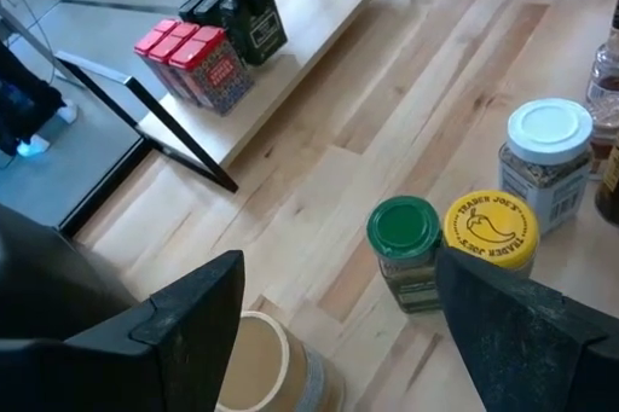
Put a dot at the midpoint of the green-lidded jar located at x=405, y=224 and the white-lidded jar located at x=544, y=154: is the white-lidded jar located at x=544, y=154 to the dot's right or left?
Right

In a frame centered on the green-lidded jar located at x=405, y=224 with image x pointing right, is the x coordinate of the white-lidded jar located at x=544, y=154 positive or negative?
Positive

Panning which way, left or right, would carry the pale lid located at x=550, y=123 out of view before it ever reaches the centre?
Left

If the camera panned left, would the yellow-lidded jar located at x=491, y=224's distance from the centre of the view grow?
Yes

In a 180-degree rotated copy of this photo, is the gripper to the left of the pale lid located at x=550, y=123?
No

